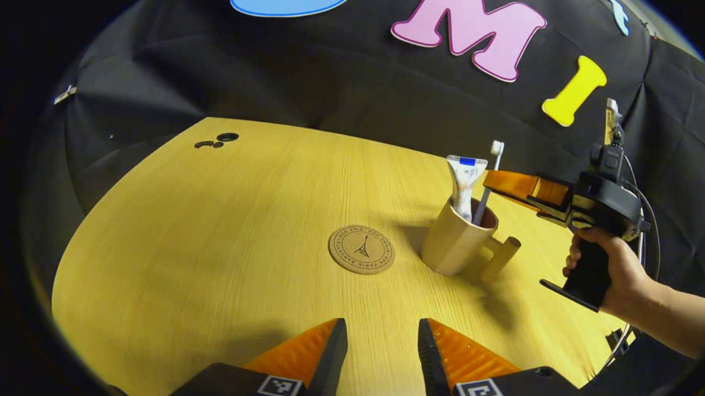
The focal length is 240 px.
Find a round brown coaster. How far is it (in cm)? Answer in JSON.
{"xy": [360, 248], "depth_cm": 31.9}
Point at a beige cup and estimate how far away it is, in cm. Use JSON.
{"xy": [452, 245], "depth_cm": 30.0}
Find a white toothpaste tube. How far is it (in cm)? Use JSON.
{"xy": [465, 182], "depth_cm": 27.0}
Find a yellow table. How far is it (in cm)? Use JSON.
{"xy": [205, 239], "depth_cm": 24.2}
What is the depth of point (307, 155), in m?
0.477
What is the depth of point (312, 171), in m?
0.437
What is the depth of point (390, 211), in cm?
41.0
